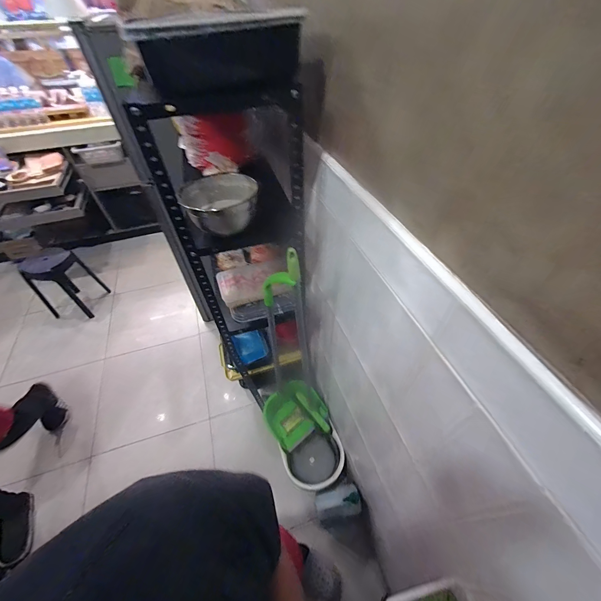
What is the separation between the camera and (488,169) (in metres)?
0.31

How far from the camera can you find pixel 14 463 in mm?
1510

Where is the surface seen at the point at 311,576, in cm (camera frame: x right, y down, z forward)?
(4.7, 113.5, 114.1)

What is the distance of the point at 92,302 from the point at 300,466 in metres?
2.15

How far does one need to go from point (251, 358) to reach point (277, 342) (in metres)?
0.15

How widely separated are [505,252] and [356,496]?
1225 mm

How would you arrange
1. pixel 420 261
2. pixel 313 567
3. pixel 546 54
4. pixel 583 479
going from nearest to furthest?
pixel 546 54 < pixel 583 479 < pixel 420 261 < pixel 313 567

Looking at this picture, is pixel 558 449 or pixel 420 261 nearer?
pixel 558 449

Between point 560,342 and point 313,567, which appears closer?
point 560,342

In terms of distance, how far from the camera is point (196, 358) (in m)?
1.92

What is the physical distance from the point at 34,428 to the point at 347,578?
1810mm

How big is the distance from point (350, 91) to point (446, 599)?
958 mm

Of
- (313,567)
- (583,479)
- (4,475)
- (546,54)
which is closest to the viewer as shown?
(546,54)

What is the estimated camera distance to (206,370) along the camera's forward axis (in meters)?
1.87

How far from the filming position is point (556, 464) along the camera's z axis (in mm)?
290

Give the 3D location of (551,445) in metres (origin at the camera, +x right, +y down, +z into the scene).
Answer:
(0.267, 0.154, 0.295)

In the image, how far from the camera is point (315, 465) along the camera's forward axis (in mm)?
1401

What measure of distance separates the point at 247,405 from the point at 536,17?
5.867 feet

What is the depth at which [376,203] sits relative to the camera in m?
0.49

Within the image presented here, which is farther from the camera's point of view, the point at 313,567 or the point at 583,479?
the point at 313,567

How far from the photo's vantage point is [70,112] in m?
2.02

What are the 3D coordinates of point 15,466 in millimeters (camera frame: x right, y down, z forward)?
(-1548, 903, 1509)

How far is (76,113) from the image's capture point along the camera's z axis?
2.05 metres
